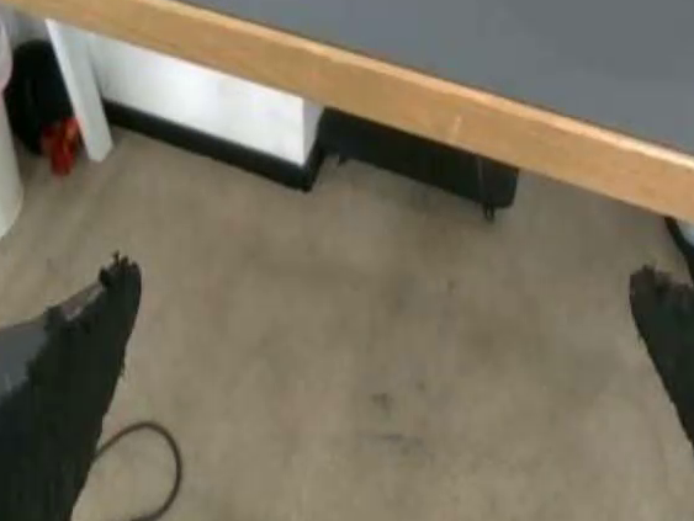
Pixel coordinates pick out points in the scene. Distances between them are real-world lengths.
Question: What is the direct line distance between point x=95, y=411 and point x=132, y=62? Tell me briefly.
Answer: Around 53.2 in, point to point.

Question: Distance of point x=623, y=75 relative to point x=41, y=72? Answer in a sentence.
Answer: I get 51.0 in.

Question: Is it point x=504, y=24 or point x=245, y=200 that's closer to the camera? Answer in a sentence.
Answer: Point x=504, y=24 is nearer.

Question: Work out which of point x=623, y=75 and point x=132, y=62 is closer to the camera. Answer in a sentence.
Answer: Point x=623, y=75 is the nearer one.

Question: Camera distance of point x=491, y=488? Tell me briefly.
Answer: Maybe 40.6 in.

